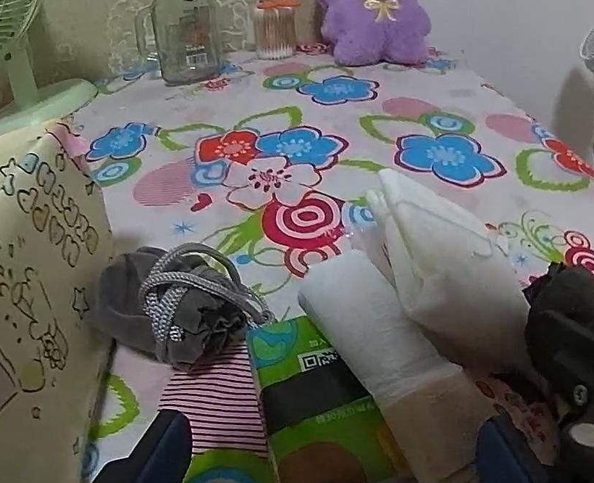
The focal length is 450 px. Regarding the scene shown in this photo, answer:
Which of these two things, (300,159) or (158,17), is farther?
(158,17)

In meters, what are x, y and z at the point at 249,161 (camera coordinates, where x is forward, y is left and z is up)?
(0.329, 0.036, 0.060)

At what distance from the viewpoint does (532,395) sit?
0.140 m

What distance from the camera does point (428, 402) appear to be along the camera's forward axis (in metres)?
0.117

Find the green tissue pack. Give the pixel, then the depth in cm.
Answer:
(319, 429), 12.9 cm

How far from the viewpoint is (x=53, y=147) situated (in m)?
0.158

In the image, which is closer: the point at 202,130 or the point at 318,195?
the point at 318,195

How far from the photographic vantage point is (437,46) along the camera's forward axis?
65.3 cm

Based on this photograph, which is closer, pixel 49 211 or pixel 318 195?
pixel 49 211

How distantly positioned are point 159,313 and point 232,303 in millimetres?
29

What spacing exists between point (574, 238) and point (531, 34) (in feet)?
1.940

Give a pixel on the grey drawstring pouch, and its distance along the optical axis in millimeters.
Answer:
(176,310), 161 millimeters

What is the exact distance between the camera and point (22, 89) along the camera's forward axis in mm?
496

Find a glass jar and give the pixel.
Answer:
(182, 22)

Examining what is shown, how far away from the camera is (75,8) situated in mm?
551

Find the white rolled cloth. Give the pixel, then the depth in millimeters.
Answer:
(386, 349), 129 millimeters

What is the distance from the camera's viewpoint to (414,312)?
0.440 ft

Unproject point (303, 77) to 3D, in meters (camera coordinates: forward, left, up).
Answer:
(0.486, -0.005, 0.187)

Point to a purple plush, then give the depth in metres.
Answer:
(374, 1), 0.487 metres

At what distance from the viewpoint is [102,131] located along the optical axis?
1.402ft

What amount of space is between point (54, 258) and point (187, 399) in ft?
0.253

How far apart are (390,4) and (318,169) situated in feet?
1.045
